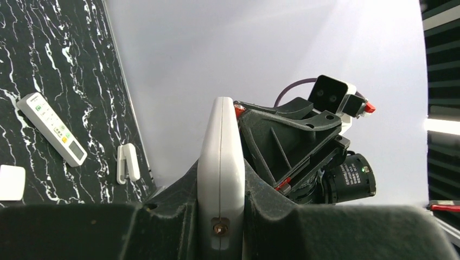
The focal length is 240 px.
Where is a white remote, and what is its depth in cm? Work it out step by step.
Location: (34, 106)
Opposite edges: (25, 96), (83, 161)
Apparent size = √((83 − 25)² + (161 − 96)²) = 87 px
Real size ≈ 15.0 cm
Distance from the camera = focal length × real size / apparent size = 240 × 15.0 / 87 = 41.4 cm
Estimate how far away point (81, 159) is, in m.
0.46
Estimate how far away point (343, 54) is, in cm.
74.8
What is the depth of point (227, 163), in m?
0.09
